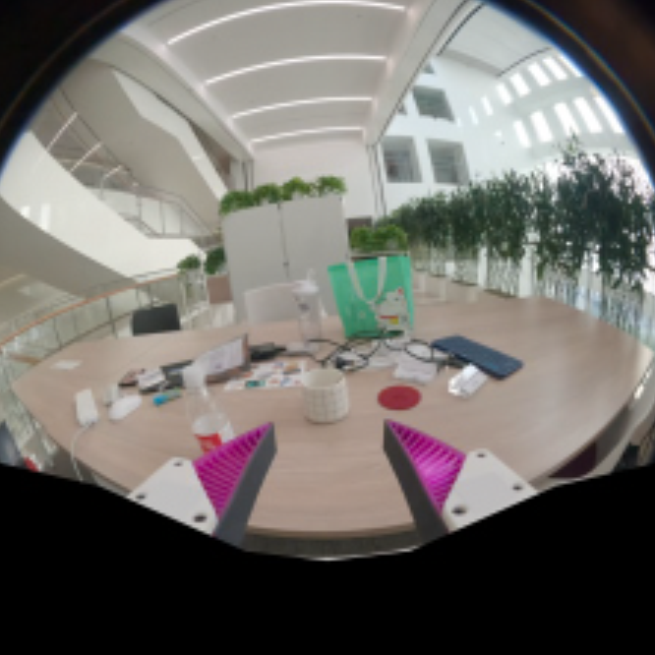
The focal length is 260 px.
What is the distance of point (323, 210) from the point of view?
9.405ft

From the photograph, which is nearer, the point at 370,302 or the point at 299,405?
the point at 299,405

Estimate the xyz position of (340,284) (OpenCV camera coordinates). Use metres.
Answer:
(0.043, -0.139, 0.830)

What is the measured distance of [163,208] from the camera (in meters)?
4.386

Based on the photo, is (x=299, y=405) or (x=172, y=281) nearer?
(x=299, y=405)

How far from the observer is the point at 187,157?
4308 millimetres

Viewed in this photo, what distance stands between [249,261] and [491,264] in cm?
308.7

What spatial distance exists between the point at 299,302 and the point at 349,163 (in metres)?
7.968

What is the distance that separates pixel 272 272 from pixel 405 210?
3045mm

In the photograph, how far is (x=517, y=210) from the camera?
1.951m

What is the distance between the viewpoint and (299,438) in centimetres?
41.9

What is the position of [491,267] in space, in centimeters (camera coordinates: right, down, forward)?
(211.9, -78.1, 278.1)

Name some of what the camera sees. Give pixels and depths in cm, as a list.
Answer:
- white cup (326, 396): 43.5 cm
- green bag (370, 290): 79.8 cm
- pale wooden table (323, 441): 40.6 cm

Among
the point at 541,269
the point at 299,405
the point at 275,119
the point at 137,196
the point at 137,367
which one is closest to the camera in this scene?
the point at 299,405

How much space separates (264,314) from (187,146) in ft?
19.388

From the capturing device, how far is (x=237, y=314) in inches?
126.19

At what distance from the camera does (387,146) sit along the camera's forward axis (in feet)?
20.094

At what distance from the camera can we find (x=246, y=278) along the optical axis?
307.6cm
